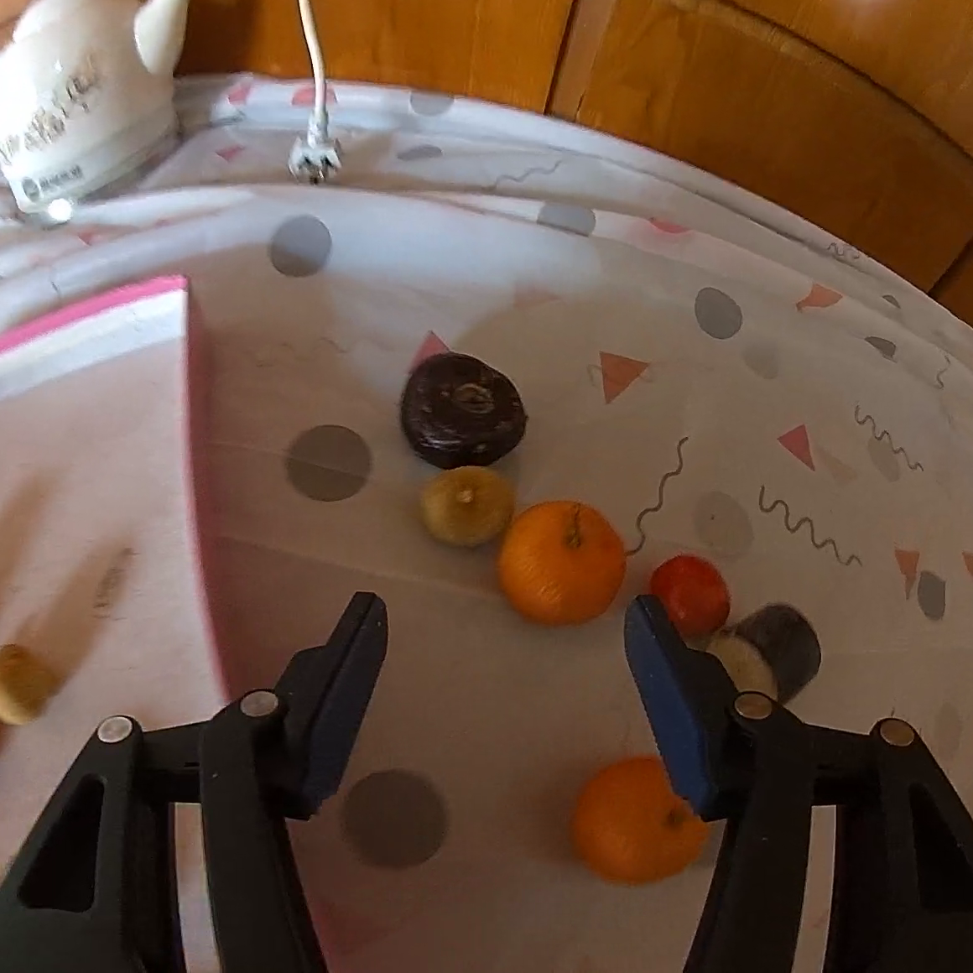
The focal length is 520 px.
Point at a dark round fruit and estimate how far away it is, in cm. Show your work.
Location: (463, 409)
Edge pixels: (399, 414), (522, 402)
Span in pixels = sqrt((522 - 399)**2 + (414 - 402)**2) = 124 px
Actual span ~ 4.4 cm
Distance from the camera = focal length * actual span / span in pixels = 520 * 4.4 / 124 = 18.5 cm
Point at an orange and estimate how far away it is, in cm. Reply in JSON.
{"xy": [561, 563], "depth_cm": 14.5}
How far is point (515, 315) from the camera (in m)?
0.235
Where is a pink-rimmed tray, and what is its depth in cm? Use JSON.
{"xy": [187, 387], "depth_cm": 14.5}
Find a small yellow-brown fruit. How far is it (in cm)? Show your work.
Location: (467, 506)
Edge pixels: (419, 507), (514, 507)
Span in pixels = 514 - 419 = 95 px
Actual span ~ 3.0 cm
Distance from the camera = focal length * actual span / span in pixels = 520 * 3.0 / 95 = 16.4 cm
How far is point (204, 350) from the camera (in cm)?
18.2
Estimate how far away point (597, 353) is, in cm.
23.5
